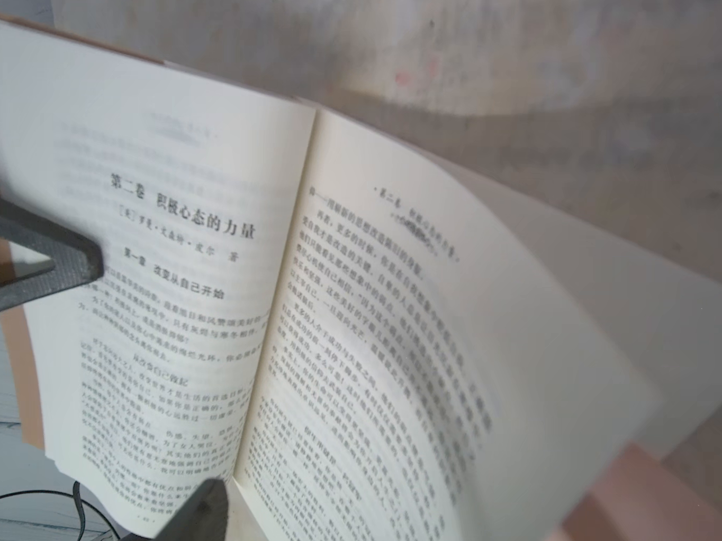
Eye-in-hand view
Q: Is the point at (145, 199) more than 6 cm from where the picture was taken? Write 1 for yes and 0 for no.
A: 1
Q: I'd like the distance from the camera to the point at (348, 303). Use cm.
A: About 13.1 cm.
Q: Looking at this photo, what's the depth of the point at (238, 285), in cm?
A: Depth: 13.4 cm.
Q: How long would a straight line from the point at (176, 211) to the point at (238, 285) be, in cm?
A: Around 3.3 cm.
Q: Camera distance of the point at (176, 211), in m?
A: Roughly 0.122 m.
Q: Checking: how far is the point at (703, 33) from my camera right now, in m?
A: The point at (703, 33) sits about 0.075 m away.
